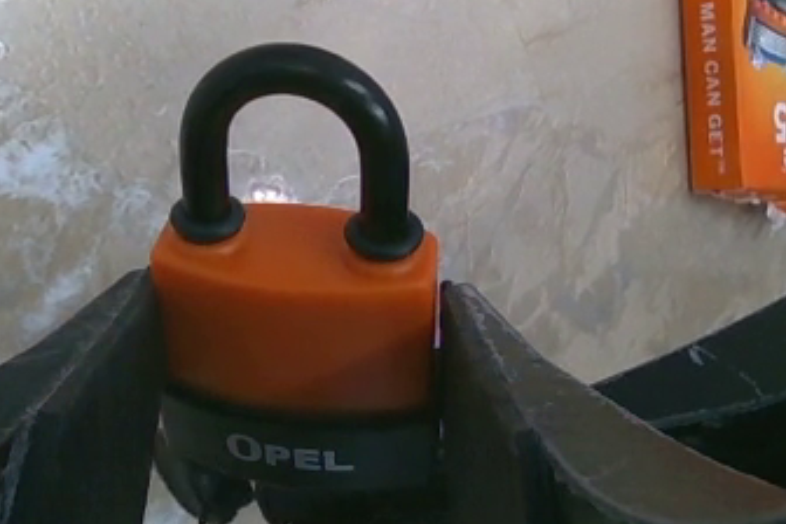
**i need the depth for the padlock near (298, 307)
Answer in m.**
0.127

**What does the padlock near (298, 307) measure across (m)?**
0.041

